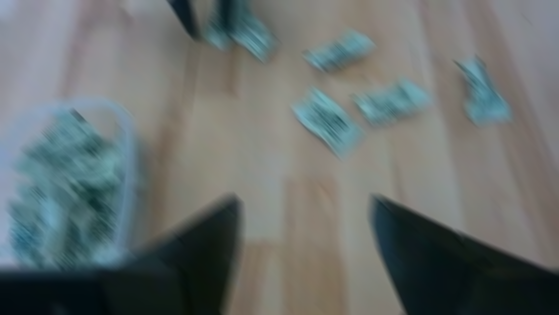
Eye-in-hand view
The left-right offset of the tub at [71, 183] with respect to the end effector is 15.5 cm left.
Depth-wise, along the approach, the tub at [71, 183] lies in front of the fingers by 7.8 cm.
